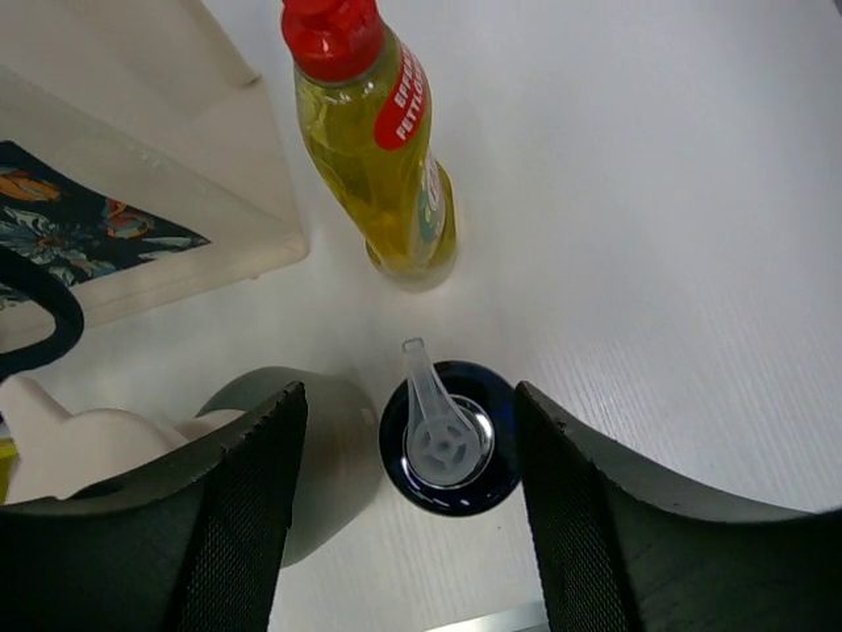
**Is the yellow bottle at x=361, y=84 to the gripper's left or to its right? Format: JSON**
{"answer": "left"}

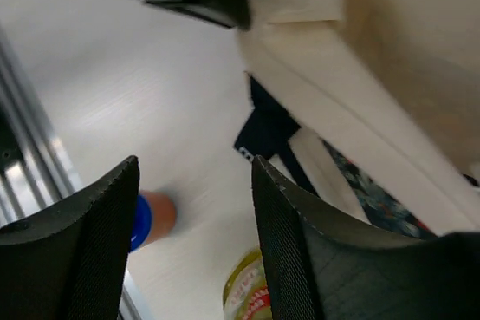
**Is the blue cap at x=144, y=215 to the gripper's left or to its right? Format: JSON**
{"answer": "left"}

